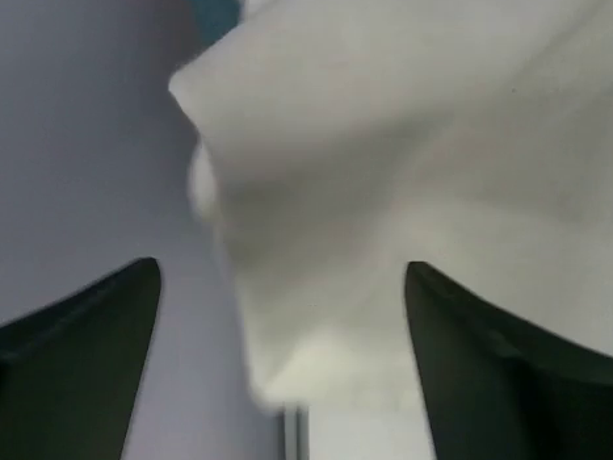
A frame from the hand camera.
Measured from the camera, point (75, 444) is 0.09 meters away.
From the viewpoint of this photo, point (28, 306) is 0.23 meters away.
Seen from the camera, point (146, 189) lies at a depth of 0.27 meters.
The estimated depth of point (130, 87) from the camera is 0.25 meters.
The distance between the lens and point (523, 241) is 0.19 meters.
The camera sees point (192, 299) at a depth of 0.33 meters.
